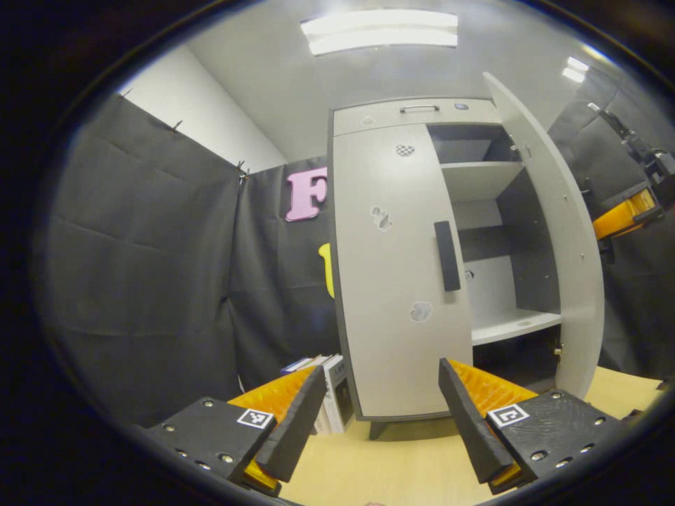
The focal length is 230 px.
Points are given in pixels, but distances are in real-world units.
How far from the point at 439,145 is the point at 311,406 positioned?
0.760 m

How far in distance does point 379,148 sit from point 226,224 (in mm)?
962

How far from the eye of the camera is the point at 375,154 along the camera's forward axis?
20.41 inches

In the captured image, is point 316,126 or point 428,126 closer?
point 428,126

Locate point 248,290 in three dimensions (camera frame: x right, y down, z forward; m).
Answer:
(-0.467, 0.214, 1.091)

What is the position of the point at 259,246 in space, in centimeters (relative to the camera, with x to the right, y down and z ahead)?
(-41.8, -4.1, 114.5)

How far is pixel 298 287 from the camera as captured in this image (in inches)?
41.90

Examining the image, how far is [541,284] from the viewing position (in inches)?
16.54

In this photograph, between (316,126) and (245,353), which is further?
(316,126)

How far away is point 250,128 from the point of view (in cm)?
186.3

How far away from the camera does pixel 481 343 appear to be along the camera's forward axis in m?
0.358

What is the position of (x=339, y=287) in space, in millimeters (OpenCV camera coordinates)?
(4, 82, 473)

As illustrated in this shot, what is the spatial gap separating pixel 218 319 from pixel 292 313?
0.379 metres

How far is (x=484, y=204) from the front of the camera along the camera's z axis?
651 mm

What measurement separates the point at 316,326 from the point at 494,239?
87.0cm

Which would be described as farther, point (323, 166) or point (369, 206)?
point (323, 166)

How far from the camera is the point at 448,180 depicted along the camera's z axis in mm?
526

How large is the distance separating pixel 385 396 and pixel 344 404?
254mm

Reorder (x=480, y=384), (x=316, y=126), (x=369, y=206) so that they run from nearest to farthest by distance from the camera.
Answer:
(x=480, y=384) → (x=369, y=206) → (x=316, y=126)

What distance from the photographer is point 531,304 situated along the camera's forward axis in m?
0.473

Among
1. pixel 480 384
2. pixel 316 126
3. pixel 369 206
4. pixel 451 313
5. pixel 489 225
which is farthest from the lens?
pixel 316 126

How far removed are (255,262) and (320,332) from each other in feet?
1.700

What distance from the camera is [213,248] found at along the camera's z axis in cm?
102.2
